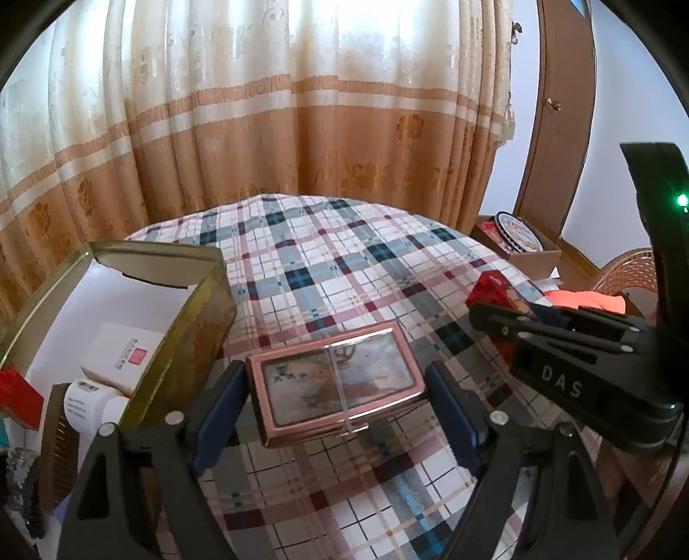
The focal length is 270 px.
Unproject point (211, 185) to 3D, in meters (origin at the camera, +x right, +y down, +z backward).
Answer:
(-0.237, -0.206, -0.425)

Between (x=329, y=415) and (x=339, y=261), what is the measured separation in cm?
16.2

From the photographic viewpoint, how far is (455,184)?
24.44 inches

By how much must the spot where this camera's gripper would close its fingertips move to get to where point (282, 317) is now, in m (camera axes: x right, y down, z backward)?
(-0.039, -0.018, -0.059)

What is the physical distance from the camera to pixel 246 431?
0.410 feet

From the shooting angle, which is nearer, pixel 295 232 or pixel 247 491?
pixel 247 491

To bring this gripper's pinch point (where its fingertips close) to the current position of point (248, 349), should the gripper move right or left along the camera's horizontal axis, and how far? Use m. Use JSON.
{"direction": "left", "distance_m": 0.059}

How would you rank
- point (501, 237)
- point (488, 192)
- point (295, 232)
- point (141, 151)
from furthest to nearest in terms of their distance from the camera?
1. point (488, 192)
2. point (501, 237)
3. point (141, 151)
4. point (295, 232)

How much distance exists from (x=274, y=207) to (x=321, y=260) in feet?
0.403

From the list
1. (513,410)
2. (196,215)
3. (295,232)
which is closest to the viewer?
(513,410)

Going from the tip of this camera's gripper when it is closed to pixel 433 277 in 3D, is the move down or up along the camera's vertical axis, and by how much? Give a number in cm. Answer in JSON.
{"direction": "up", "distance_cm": 4.9}

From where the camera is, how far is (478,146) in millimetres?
564

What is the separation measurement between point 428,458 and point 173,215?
0.559m

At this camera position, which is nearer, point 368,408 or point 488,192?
point 368,408

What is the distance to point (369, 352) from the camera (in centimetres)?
11.1

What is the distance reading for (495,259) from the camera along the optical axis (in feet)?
0.763

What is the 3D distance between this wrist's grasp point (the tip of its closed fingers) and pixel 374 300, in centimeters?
8.2

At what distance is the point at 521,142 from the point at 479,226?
50.3 cm

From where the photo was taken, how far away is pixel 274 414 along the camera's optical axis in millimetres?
91

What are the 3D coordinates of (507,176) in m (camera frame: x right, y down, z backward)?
(0.752, -0.519, -0.897)

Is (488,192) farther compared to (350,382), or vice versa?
(488,192)

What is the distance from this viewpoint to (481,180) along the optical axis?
2.109 feet

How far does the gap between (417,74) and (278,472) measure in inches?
30.46

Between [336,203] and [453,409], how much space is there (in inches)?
11.11

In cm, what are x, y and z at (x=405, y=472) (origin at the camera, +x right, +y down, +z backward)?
(3.5, 9.1, -10.9)

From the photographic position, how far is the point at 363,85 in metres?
0.447

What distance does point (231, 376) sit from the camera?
93 millimetres
